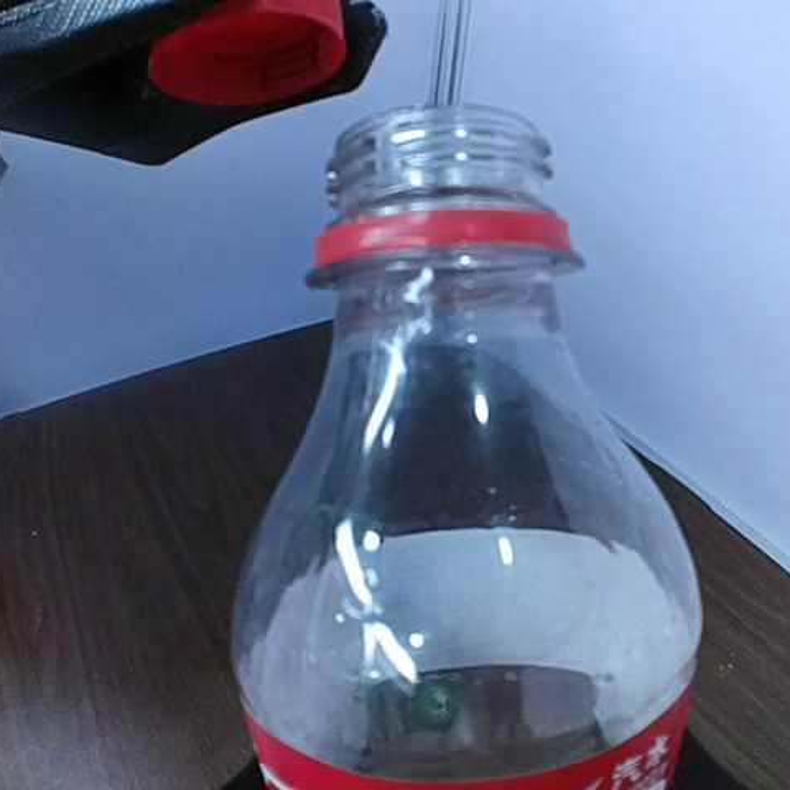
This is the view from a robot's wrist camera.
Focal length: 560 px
**If the image were wrongly displayed as its mirror image, which way would one look from the red cap located at (254, 50) to find the bottle located at (469, 609), left or right?**
left

**Which way would a fan aimed from the red cap located at (254, 50) at the bottle located at (469, 609) push the air, left or right as seen by the camera?**
right

